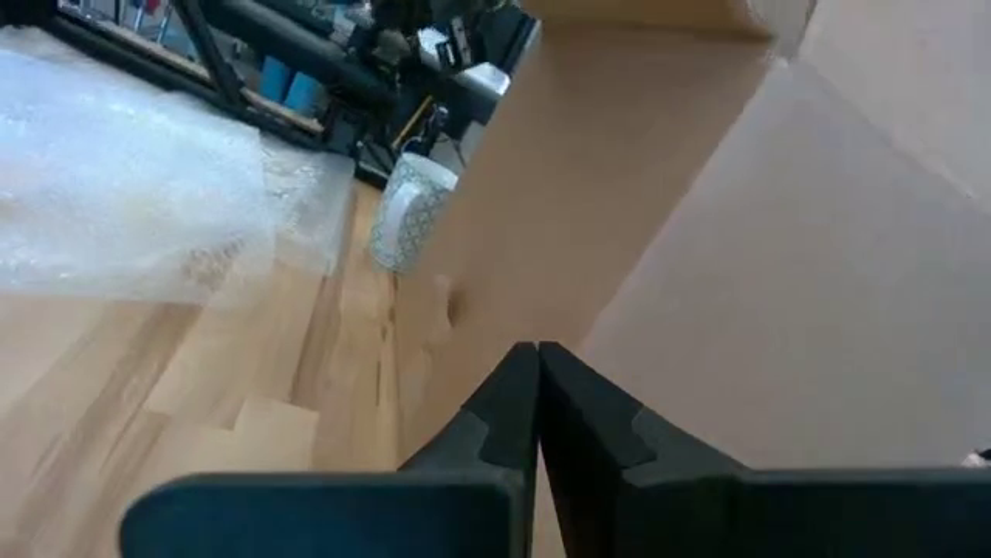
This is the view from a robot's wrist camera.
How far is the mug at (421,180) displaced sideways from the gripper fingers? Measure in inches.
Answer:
Looks like 3.1 in left.
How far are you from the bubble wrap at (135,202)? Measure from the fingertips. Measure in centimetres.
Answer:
The gap is 41.3 cm.
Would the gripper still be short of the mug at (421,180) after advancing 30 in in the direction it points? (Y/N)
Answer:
N.
